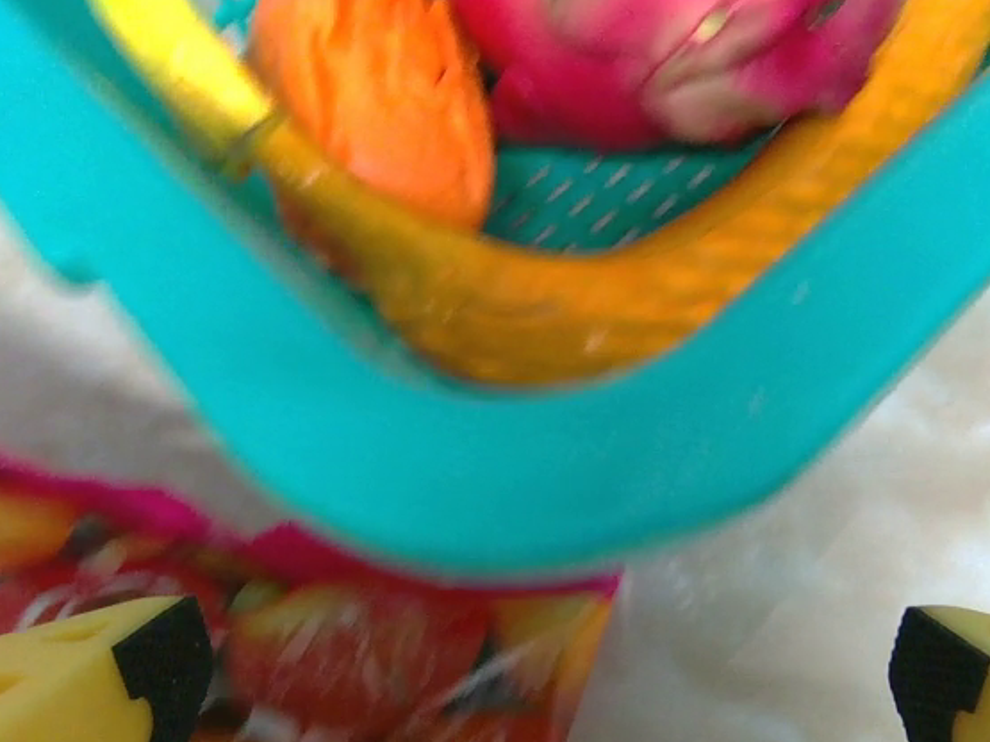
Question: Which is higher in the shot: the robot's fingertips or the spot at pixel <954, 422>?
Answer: The spot at pixel <954, 422>

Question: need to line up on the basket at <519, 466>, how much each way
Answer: 0.1 in left and 1.7 in up

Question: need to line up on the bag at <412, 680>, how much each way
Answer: 0.8 in left and 0.7 in down

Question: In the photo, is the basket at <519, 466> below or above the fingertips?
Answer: Above

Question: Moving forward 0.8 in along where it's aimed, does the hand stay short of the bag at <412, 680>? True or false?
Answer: False

